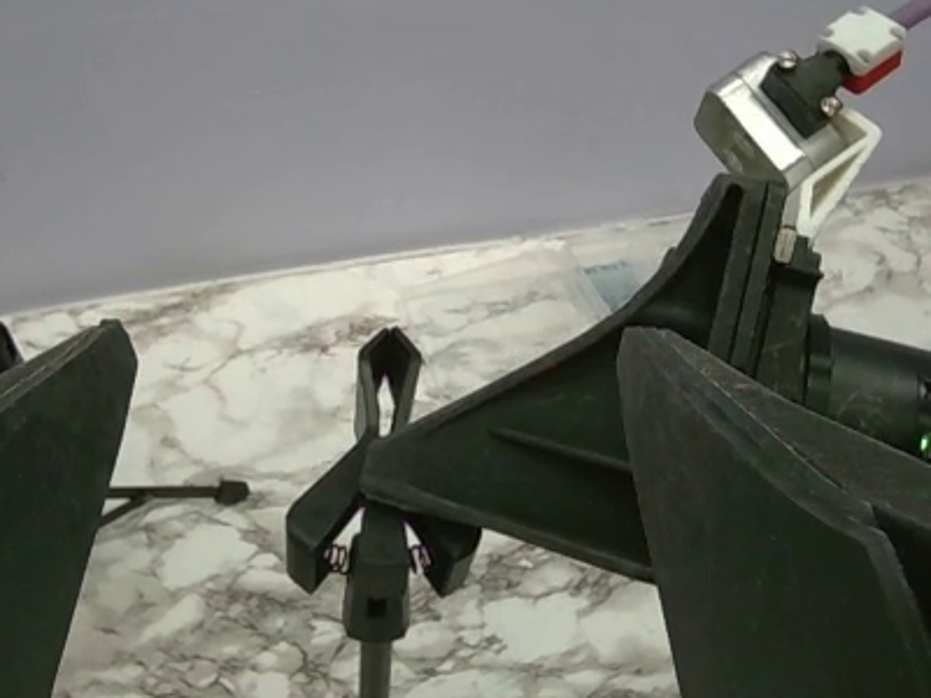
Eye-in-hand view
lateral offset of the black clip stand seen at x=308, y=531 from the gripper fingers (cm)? 2.3 centimetres to the left
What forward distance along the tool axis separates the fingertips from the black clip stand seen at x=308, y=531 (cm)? Around 1.3 centimetres
